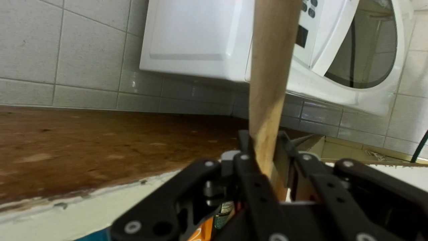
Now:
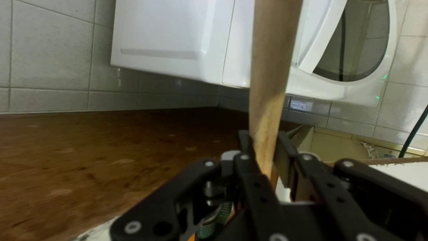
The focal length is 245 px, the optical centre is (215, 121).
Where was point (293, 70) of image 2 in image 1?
[306, 71]
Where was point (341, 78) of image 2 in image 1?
[351, 85]
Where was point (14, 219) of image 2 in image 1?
[88, 167]
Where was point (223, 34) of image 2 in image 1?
[246, 38]
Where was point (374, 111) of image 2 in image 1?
[384, 122]
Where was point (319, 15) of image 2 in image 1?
[331, 25]
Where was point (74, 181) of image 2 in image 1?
[123, 152]
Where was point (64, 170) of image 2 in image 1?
[112, 145]
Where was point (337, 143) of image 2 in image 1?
[348, 152]
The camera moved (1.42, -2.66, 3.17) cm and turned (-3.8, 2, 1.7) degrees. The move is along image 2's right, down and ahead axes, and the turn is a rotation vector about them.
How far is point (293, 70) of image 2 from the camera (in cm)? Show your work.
Match in image 1: (306, 71)
Lens distortion: small
Corrected for the turn = (306, 71) rotated by (3.8, -2, -1.7) degrees = (296, 52)
Shift in y = 52 − 70 = -18 px
Pixels from centre = 52 − 121 = -69 px
Depth = (focal length × move down − pixels from centre × move ahead) / shift = (245 × (-2.66) − (-69) × 3.17) / (-18) = (-651.7 − (-218.73)) / (-18) = -432.97 / (-18) = 24.1 cm
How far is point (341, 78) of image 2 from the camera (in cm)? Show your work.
Match in image 1: (351, 85)
Lens distortion: small
Corrected for the turn = (351, 85) rotated by (3.8, -2, -1.7) degrees = (340, 65)
Shift in y = 65 − 78 = -13 px
Pixels from centre = 65 − 121 = -56 px
Depth = (focal length × move down − pixels from centre × move ahead) / shift = (245 × (-2.66) − (-56) × 3.17) / (-13) = (-651.7 − (-177.52)) / (-13) = -474.18 / (-13) = 36.5 cm
